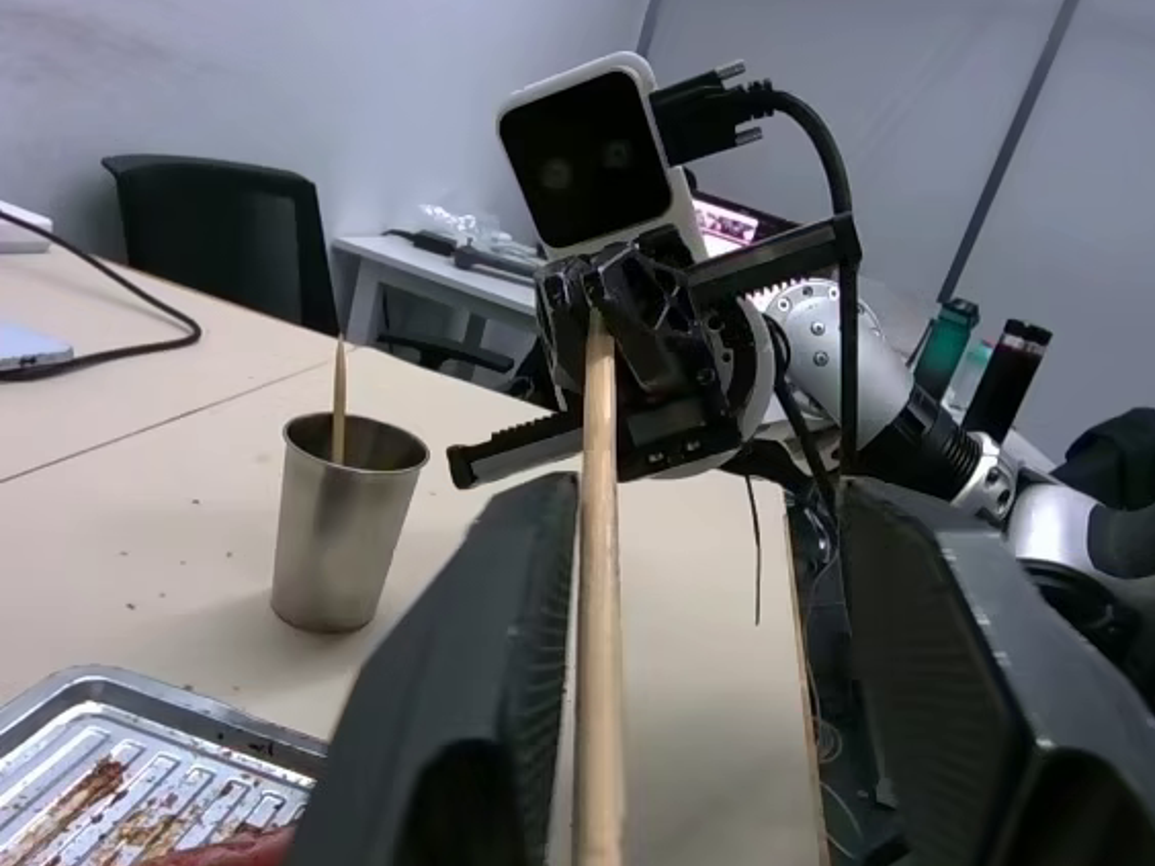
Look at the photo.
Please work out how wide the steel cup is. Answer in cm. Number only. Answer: 5.1
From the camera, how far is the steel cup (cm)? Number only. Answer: 34.9
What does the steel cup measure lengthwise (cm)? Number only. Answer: 9.9
